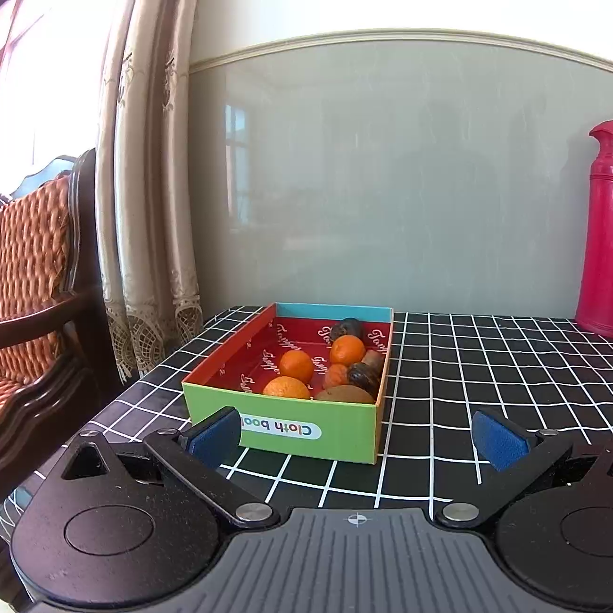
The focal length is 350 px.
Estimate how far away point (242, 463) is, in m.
0.267
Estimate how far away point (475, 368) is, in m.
0.434
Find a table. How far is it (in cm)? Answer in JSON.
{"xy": [500, 377], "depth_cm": 41.0}
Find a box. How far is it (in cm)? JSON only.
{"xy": [311, 425], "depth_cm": 26.2}
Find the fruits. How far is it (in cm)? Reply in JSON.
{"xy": [297, 366], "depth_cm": 37.0}
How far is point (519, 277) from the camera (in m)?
0.628
